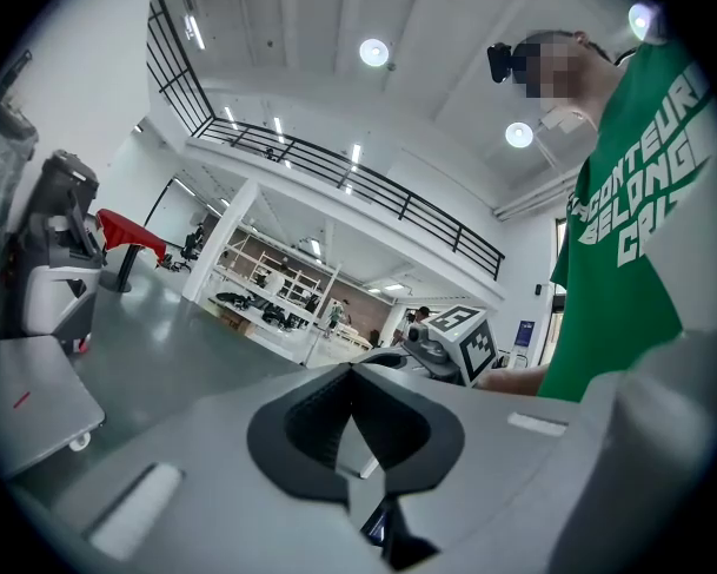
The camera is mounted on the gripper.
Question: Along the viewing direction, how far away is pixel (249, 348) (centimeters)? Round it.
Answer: 227 cm

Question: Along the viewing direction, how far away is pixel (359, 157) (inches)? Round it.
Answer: 201 in

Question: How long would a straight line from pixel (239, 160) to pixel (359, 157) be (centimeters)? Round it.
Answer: 395 cm

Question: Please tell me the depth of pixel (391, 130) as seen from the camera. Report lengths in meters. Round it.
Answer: 3.77 m

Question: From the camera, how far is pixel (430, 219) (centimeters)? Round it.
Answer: 336 cm

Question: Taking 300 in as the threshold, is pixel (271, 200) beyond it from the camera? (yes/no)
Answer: no

